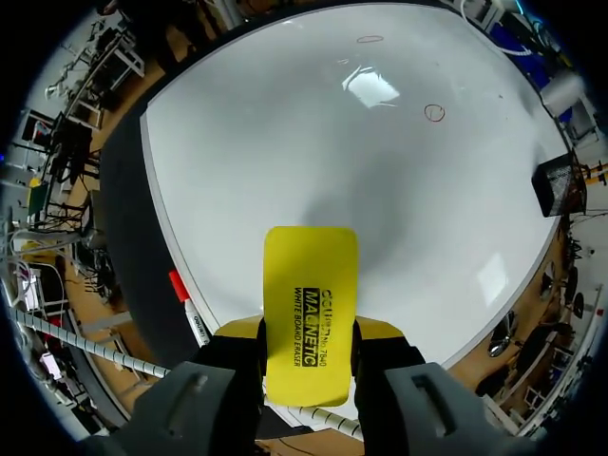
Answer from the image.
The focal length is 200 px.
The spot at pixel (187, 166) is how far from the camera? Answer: About 19.9 cm.
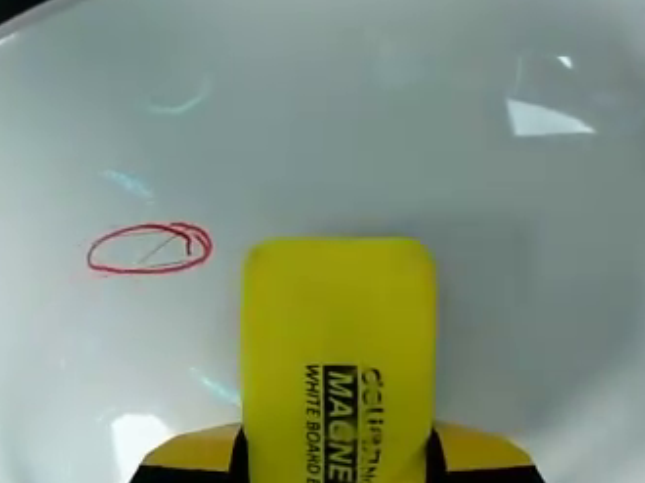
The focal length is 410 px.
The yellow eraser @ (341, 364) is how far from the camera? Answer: About 9.1 cm.
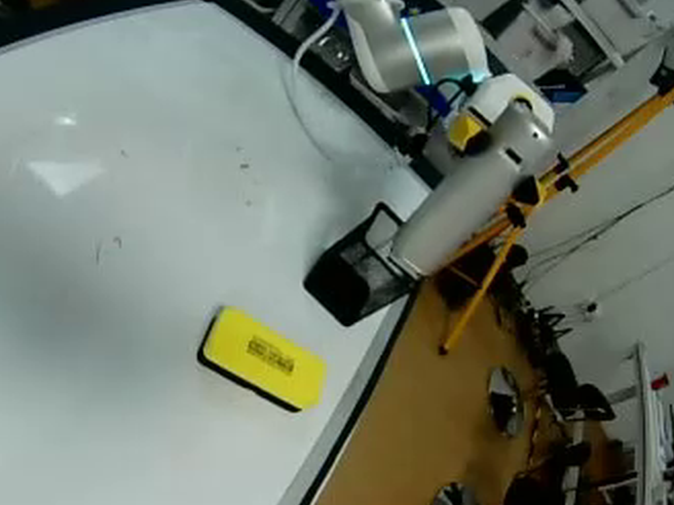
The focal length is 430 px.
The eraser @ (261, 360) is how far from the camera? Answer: About 34.8 cm.
